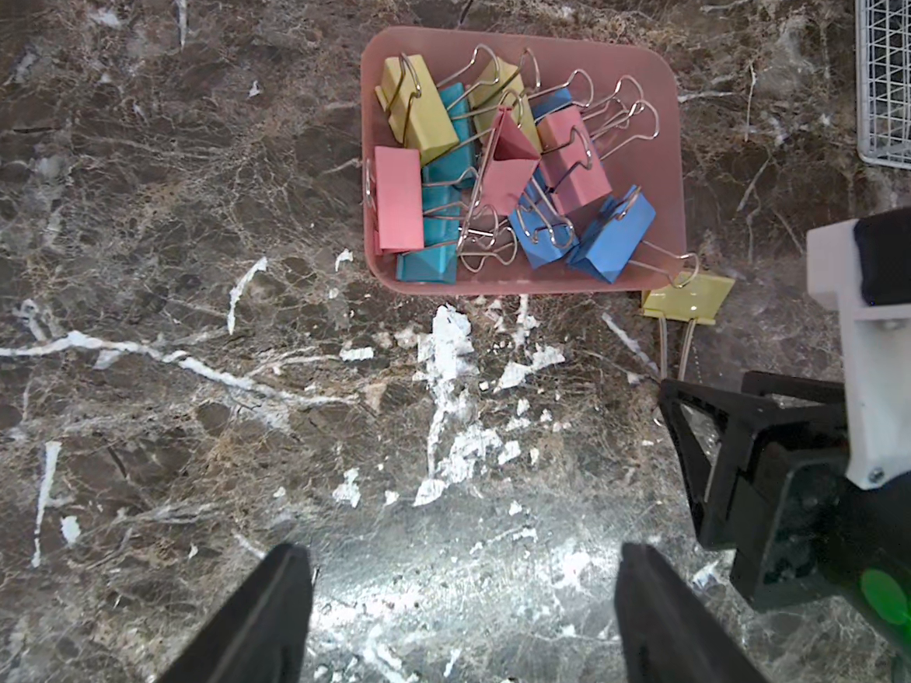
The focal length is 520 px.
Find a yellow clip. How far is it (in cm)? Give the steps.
Position in the image: (410, 100)
Edges: (391, 57), (436, 158)
Size in pixels = √((436 − 391)² + (158 − 57)²) = 111 px
True size ≈ 5.7 cm
Distance from the camera = focal length × true size / size in pixels = 520 × 5.7 / 111 = 26.7 cm
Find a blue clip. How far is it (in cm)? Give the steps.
Position in the image: (612, 236)
Edges: (588, 273), (642, 194)
Size in pixels = √((642 − 588)² + (273 − 194)²) = 96 px
True size ≈ 5.4 cm
Distance from the camera = focal length × true size / size in pixels = 520 × 5.4 / 96 = 29.2 cm
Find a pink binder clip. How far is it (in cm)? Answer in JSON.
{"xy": [508, 165], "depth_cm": 28.0}
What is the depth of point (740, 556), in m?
0.21
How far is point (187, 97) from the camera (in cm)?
28.6
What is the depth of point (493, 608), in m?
0.30
